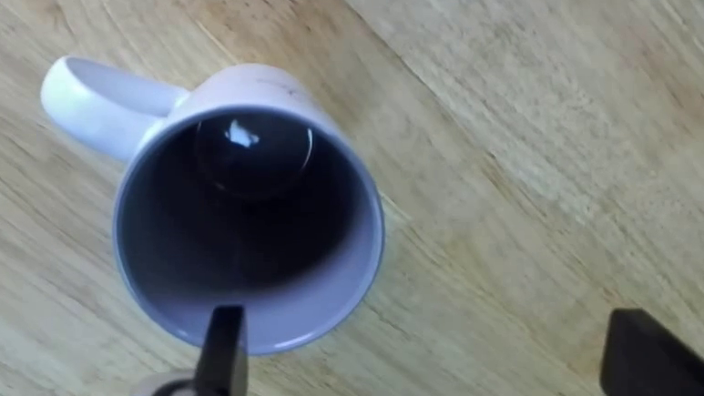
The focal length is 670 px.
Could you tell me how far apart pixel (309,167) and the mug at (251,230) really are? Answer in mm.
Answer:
46 mm
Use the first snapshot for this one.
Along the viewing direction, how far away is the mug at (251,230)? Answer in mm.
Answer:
307 mm
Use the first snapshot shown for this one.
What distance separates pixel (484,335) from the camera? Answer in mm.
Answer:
382 mm
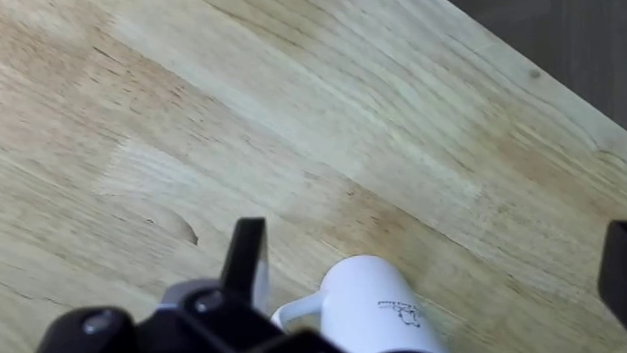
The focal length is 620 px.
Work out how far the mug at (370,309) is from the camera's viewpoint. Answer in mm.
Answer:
395 mm
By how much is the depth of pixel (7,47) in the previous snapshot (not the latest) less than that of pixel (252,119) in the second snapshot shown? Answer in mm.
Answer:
134 mm
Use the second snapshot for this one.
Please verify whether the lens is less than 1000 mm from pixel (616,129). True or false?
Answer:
true
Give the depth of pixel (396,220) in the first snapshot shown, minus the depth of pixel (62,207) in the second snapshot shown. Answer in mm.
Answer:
-90 mm
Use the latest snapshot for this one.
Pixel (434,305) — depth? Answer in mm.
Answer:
499 mm
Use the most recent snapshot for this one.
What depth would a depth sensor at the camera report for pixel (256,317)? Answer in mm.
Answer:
111 mm
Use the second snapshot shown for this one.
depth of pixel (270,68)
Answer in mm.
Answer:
419 mm
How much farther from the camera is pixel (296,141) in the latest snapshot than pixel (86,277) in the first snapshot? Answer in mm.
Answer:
99 mm
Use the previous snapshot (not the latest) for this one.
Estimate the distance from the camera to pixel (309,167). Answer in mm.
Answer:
332 mm
